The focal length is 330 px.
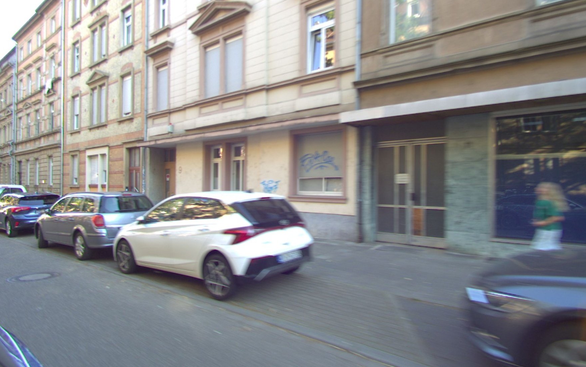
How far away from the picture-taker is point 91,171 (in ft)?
65.1

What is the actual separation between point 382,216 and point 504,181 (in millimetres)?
2849

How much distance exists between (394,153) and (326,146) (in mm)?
2031

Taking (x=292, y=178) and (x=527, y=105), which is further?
(x=292, y=178)

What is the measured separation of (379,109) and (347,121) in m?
0.82

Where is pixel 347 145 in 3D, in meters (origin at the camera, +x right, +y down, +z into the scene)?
(1.49, -1.02, 9.15)

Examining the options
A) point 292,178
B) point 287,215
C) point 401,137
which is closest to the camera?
point 287,215

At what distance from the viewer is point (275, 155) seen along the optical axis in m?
10.8

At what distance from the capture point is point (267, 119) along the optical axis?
1093 cm

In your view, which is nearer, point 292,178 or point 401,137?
point 401,137

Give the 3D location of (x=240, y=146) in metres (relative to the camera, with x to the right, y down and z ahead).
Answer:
(-1.94, -1.35, 12.39)

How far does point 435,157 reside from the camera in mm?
8125

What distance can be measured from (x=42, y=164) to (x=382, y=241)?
26419 millimetres

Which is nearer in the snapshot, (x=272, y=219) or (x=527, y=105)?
(x=272, y=219)

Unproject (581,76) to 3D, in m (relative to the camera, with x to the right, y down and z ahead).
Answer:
(5.31, -1.91, 6.31)

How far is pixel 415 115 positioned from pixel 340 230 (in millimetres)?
3484

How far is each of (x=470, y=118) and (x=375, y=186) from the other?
2727 mm

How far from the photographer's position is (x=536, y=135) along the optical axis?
10829 millimetres

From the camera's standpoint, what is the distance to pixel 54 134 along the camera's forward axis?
2288 cm

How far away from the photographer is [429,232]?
8.25 meters

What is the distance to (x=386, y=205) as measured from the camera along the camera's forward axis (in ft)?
29.1

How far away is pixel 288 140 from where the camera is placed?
1042 centimetres

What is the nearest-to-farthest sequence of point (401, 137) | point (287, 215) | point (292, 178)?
1. point (287, 215)
2. point (401, 137)
3. point (292, 178)
